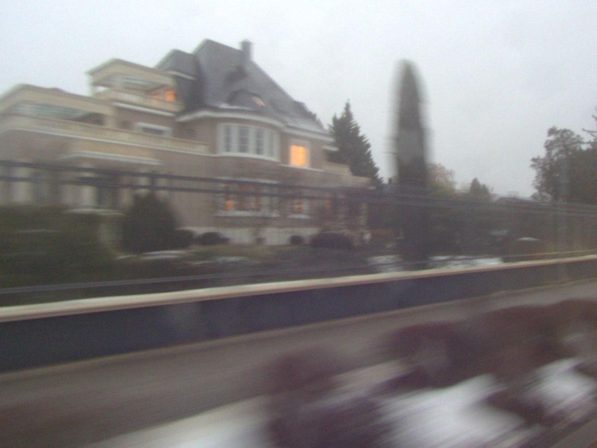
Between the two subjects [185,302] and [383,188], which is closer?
[185,302]

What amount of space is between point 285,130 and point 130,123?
952 centimetres

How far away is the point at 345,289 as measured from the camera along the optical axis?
7.27 meters

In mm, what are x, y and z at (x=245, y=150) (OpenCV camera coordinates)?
(-3109, -4229, 28977)

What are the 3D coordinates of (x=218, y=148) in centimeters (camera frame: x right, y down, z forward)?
(-465, -424, 2860)

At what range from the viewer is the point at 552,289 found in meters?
10.4

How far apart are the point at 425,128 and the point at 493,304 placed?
4.13 metres

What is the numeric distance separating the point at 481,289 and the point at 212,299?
620cm

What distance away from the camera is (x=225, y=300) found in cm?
603

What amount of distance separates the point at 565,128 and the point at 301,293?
122 ft

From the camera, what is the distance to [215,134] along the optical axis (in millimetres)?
28703

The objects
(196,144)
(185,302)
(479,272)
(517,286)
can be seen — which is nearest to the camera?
(185,302)

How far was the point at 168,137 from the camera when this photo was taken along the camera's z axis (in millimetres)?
26690

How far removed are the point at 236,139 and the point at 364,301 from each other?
22.4 m

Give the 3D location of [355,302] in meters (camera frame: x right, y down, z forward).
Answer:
(0.90, 1.17, 7.37)

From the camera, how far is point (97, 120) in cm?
2795

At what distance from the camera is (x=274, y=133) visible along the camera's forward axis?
30.6 m

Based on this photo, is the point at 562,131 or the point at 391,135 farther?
the point at 562,131

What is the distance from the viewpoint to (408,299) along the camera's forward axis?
8.21 meters

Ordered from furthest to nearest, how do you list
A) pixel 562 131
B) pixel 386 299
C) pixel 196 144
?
1. pixel 562 131
2. pixel 196 144
3. pixel 386 299

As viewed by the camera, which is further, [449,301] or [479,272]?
[479,272]

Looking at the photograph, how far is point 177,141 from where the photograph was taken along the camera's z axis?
27178mm

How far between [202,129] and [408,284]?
74.4ft
